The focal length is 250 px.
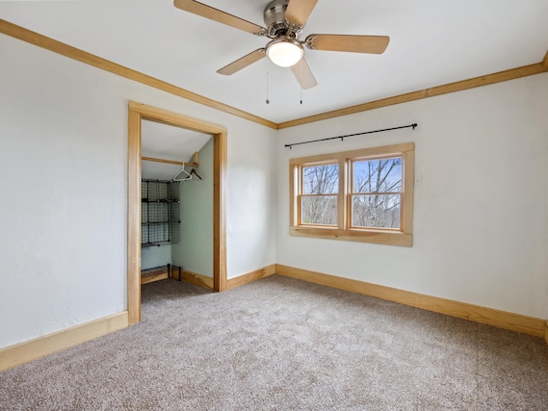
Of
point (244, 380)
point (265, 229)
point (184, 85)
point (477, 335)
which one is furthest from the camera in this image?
point (265, 229)

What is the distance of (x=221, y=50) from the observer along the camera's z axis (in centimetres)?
215

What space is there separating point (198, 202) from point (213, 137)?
100cm

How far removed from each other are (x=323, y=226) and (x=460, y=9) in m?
2.78

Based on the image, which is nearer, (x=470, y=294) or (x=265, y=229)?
(x=470, y=294)

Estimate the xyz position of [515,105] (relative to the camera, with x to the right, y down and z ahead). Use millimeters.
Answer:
(2296, -949, 2231)

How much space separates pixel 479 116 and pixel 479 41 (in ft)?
2.71

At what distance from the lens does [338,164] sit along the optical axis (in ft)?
11.6

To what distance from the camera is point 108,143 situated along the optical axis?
7.91 ft

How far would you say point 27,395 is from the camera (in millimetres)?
1645

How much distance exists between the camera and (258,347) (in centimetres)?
209

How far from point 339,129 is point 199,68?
195 centimetres

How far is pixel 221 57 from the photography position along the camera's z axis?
7.41 ft

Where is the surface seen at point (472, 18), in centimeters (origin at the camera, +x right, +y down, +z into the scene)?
(136, -128, 163)

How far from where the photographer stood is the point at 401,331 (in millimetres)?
2282

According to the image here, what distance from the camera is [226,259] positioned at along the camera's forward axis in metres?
3.49

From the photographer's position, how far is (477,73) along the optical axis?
7.65 ft

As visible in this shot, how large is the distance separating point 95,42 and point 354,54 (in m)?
2.14

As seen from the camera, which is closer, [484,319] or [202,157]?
[484,319]

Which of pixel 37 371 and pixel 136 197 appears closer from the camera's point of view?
pixel 37 371

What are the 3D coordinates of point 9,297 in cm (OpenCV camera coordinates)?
(-193, 68, 195)

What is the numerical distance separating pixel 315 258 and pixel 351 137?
72.0 inches

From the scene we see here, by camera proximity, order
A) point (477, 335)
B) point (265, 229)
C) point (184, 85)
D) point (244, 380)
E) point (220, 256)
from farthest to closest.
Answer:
point (265, 229)
point (220, 256)
point (184, 85)
point (477, 335)
point (244, 380)
